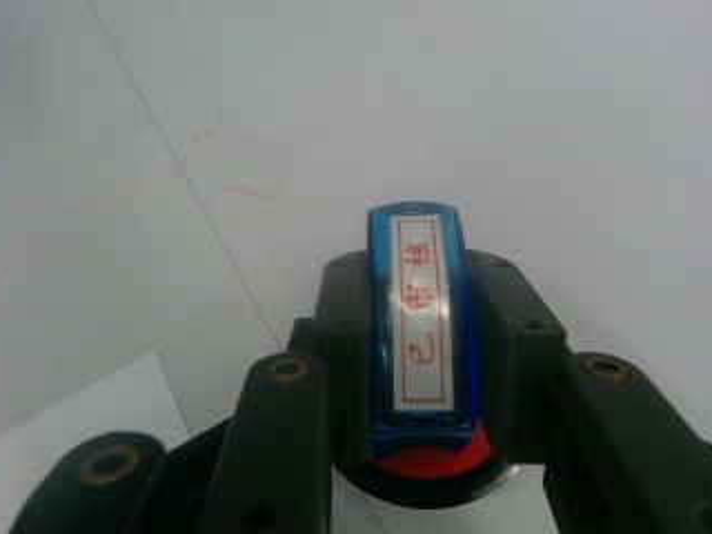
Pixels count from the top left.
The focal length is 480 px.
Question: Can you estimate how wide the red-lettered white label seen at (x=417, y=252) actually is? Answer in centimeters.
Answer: I'd say 1.0 cm.

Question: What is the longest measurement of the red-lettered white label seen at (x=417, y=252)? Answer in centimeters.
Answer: That's around 3.7 cm.

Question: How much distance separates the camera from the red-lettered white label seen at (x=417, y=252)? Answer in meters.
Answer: Roughly 0.093 m from the viewpoint.

